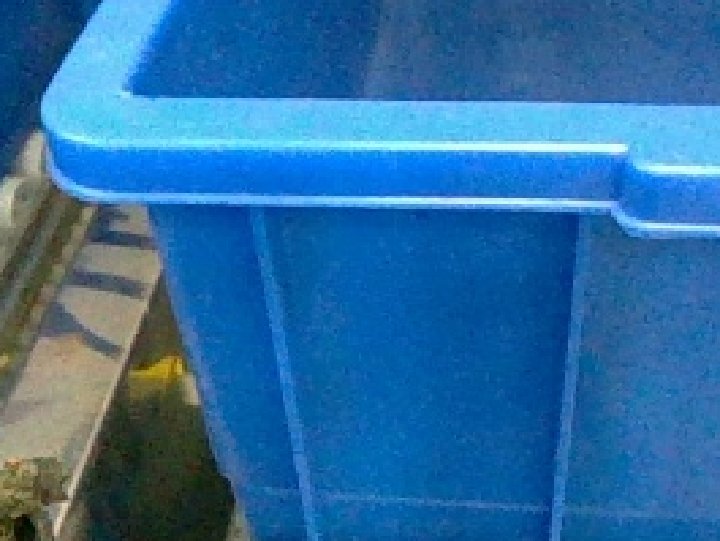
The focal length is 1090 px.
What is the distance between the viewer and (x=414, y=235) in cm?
21.8

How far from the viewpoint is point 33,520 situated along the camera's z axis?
0.097 metres

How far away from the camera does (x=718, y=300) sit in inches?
8.56

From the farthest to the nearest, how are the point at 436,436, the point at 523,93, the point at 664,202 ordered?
the point at 523,93 → the point at 436,436 → the point at 664,202

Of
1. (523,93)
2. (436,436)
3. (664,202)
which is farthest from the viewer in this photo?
(523,93)

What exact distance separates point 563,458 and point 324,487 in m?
0.068

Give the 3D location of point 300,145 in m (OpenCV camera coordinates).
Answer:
(-0.011, -0.023, 0.200)

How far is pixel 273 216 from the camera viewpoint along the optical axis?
0.219 metres

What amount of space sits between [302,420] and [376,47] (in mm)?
333

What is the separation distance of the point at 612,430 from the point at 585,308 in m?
0.046

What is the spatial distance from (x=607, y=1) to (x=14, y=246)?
0.345 metres

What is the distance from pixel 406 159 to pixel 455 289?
41 millimetres

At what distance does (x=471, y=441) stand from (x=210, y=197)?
0.326 feet

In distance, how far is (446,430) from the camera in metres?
0.267

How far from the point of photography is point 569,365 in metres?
0.234

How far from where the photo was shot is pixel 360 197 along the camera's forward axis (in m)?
0.204

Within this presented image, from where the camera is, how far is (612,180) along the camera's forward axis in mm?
192

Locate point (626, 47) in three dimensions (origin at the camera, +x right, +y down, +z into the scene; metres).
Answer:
(0.138, -0.115, 0.553)

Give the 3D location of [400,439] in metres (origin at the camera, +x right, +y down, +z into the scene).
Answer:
(0.011, 0.042, 0.273)

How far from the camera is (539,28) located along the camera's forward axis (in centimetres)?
57.1

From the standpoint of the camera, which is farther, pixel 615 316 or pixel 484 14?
pixel 484 14

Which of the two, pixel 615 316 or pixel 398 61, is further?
pixel 398 61
